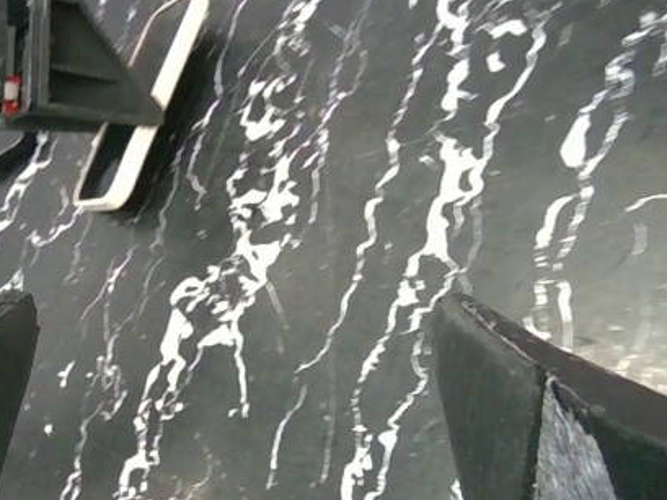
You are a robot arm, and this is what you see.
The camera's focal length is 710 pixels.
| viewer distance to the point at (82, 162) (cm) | 48.4 |
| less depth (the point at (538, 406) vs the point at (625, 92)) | point at (538, 406) |
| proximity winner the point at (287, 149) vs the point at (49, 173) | point at (287, 149) |
